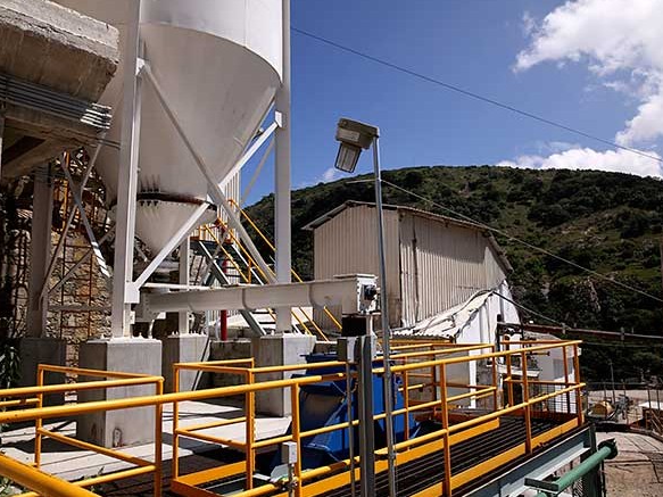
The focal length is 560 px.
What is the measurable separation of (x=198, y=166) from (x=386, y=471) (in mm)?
5772

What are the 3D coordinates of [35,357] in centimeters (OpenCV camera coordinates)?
(-467, 172, 892)

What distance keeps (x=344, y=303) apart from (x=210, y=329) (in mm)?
7988

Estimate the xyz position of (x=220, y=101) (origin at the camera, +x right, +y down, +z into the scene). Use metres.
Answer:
(-1.80, -2.37, 9.08)

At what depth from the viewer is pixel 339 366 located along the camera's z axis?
6.24 m

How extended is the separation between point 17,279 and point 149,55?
530cm

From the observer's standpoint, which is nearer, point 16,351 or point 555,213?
point 16,351

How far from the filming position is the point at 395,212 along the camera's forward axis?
62.8 feet

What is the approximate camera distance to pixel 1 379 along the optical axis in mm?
7915

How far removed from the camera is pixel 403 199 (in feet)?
224

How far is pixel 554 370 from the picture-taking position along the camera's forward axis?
78.4 feet

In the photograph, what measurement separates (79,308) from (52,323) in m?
2.09

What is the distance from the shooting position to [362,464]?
141 inches

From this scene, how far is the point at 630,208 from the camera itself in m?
61.0

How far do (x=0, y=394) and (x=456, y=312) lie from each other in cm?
1825

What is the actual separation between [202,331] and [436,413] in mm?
6187

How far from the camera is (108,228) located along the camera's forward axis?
12295 millimetres

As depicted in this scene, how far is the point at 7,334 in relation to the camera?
34.1 feet

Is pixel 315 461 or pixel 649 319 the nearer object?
pixel 315 461

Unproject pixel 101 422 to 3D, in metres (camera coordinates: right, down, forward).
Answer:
(-2.84, 2.15, 6.97)

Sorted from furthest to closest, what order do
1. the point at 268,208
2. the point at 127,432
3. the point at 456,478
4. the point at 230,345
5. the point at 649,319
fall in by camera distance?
the point at 268,208, the point at 649,319, the point at 230,345, the point at 127,432, the point at 456,478

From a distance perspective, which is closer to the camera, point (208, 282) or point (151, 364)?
point (151, 364)

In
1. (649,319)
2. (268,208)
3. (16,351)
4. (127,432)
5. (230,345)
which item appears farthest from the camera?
(268,208)
